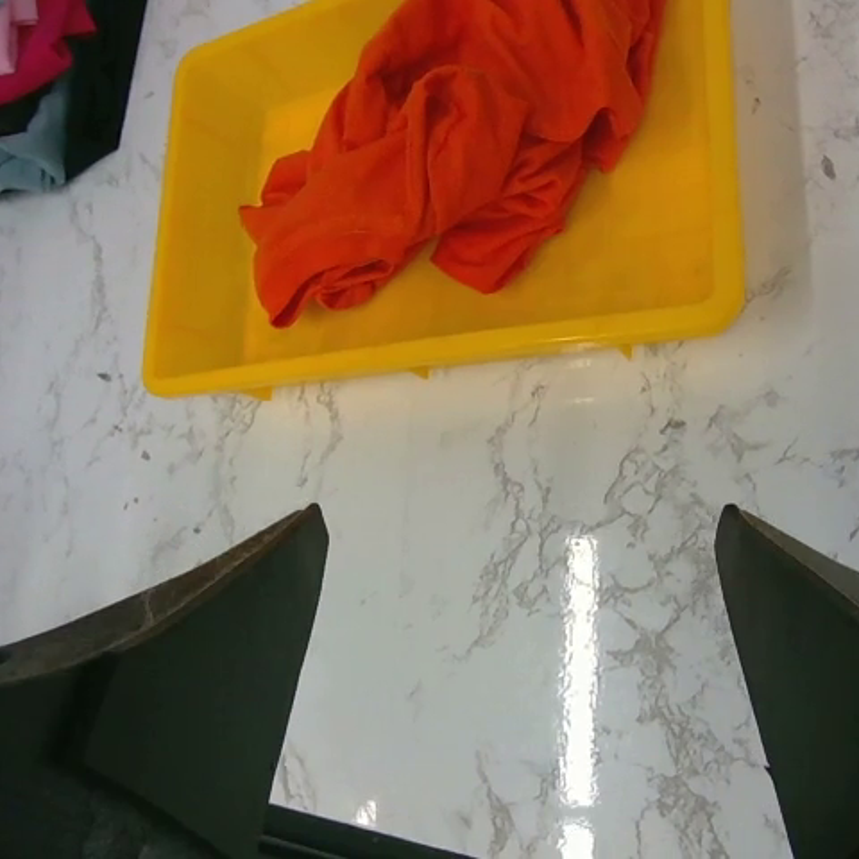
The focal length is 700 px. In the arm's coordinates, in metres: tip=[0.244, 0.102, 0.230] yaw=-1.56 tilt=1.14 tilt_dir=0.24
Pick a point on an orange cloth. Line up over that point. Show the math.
Orange cloth: at (471, 120)
Where the gripper would land: (712, 561)
Gap right in the image: about -0.081 m
Gap up in the image: about 0.205 m
Image right, in the arm's axes = (cos(yaw), sin(yaw)) = (cos(-1.56), sin(-1.56)) = (0.011, -1.000)
Image up, in the arm's axes = (-sin(yaw), cos(yaw)) = (1.000, 0.011)
Move = gap right * image right + gap up * image up = -0.081 * (0.011, -1.000) + 0.205 * (1.000, 0.011) = (0.204, 0.083) m
Goal = tip + move = (0.244, 0.102) + (0.204, 0.083) = (0.448, 0.185) m
Length of the move = sqrt(0.204^2 + 0.083^2) = 0.220 m
Lined up before the move (within 0.02 m)? 0.220 >= 0.02, so no
